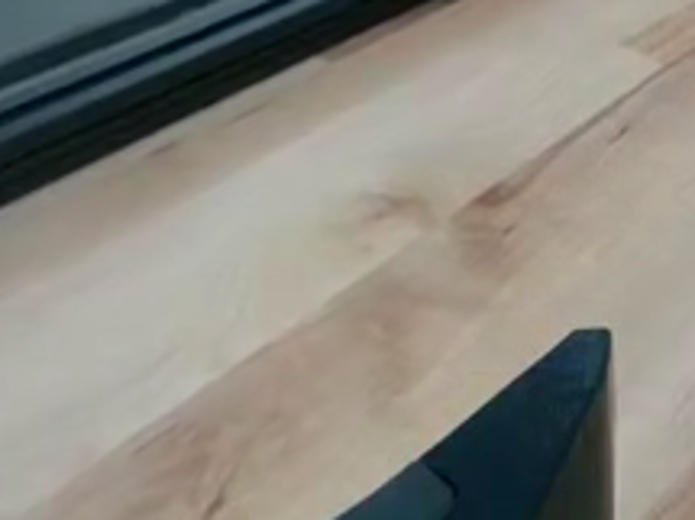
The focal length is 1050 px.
Tell me: the spot at (567,221) or the spot at (577,424), which is nearer the camera?
The spot at (577,424).
Would you say the spot at (625,92) is behind the spot at (179,502), depth-wise, from the camera's view? Return a boolean.
True
Depth estimate for the spot at (408,92), please. No need to be exact. Spell it out.
Three hundred sixty-eight millimetres.
Need to know the nearer one: the spot at (341,253) or the spot at (75,27).
The spot at (341,253).
How long would a straight line from the spot at (341,253) to the spot at (408,92) be? No need to be exact. Spell it out.
Eighty-seven millimetres.
